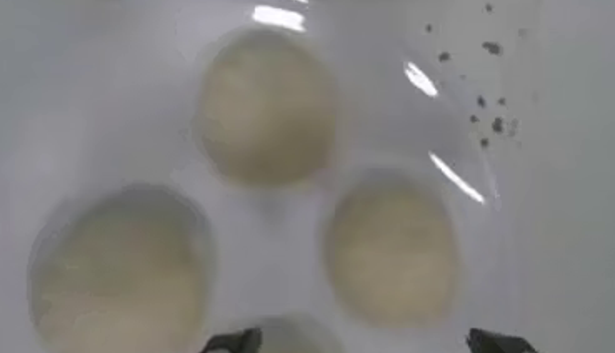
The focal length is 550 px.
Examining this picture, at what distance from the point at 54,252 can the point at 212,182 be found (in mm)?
86

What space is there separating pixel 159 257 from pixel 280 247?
0.065m

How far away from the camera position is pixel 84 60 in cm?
28.6

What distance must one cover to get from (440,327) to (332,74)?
16.3 centimetres

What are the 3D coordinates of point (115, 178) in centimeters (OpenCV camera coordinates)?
(-9.8, 0.2, 28.7)

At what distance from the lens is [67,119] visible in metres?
0.284

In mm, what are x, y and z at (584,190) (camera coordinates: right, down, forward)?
(185, 9, 352)

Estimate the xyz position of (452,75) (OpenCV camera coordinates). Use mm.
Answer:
(90, -62, 335)

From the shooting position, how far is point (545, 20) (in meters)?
0.356

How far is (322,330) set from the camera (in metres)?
0.305

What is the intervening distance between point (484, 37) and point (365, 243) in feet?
0.498

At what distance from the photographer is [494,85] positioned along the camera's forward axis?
342mm

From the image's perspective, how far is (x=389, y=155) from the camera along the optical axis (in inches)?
12.59

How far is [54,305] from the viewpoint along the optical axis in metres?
0.277

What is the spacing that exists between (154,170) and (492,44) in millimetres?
220

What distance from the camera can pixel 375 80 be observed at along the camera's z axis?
32.1cm

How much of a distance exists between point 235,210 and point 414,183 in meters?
0.106

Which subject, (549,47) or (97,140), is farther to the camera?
(549,47)

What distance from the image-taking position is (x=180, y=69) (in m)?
0.296

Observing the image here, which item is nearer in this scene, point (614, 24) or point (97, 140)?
point (97, 140)

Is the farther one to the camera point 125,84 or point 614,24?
point 614,24
